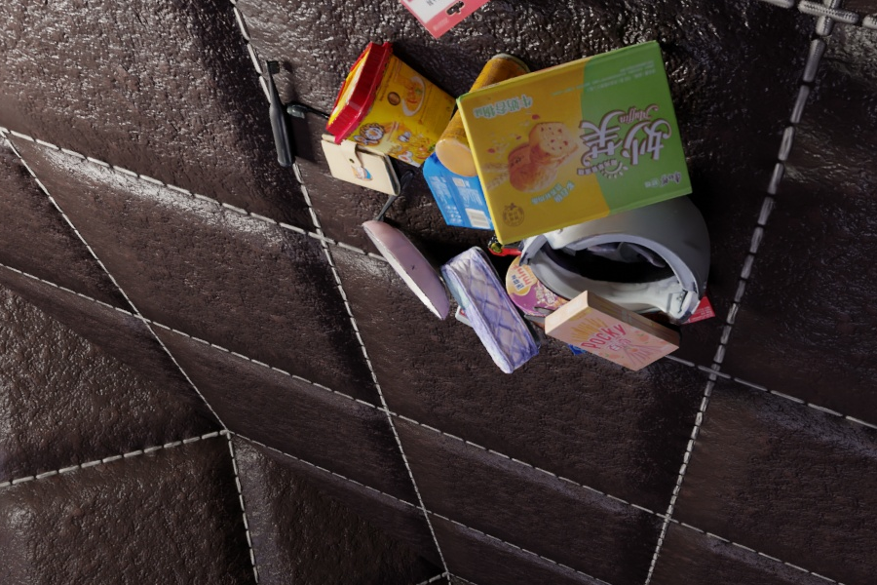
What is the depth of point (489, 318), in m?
1.317
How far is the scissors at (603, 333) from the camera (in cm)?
119.3
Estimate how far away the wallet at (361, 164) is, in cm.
129.6
